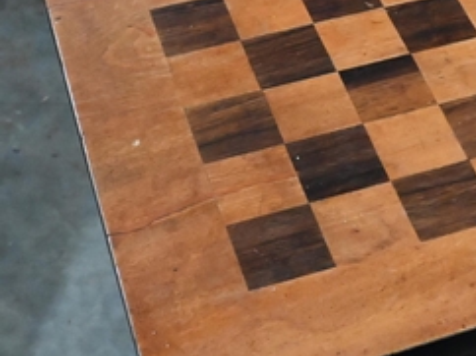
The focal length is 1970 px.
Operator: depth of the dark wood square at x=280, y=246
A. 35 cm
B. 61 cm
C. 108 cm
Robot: C. 108 cm
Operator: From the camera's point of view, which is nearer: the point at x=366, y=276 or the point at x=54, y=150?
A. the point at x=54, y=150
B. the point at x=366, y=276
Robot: B. the point at x=366, y=276
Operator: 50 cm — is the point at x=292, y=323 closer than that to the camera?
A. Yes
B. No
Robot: B. No
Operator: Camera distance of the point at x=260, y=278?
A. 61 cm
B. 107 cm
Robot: B. 107 cm
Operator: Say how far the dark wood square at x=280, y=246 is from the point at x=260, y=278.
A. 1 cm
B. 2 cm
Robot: B. 2 cm
